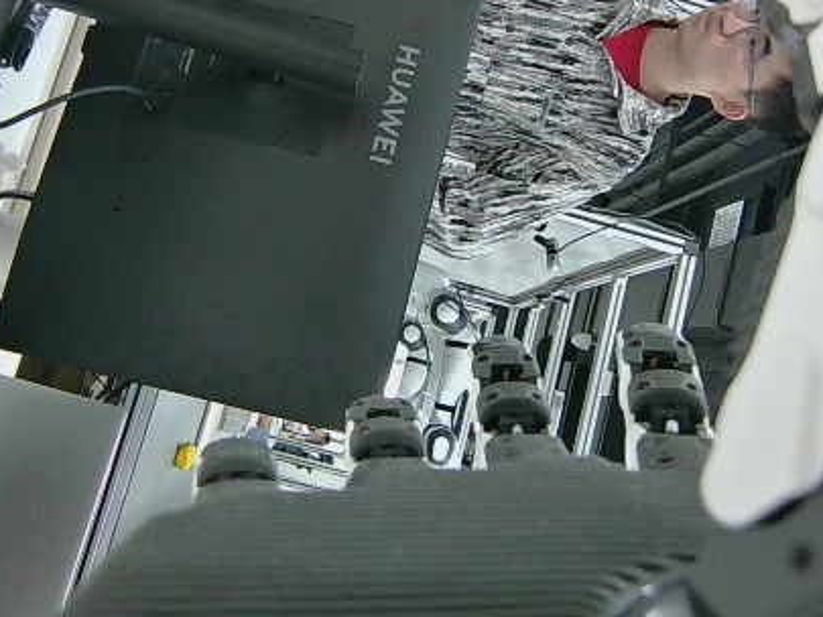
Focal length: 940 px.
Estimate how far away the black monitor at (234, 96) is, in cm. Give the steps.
Real span: about 31.3 cm
Endpoints: (84, 59), (441, 148)
Apparent span = sqrt((441 - 84)^2 + (148 - 59)^2) = 368 px
Depth = focal length * real span / apparent span = 940 * 31.3 / 368 = 80.0 cm
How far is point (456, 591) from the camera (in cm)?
10.4
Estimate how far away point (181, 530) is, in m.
0.113
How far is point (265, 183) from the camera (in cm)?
76.4
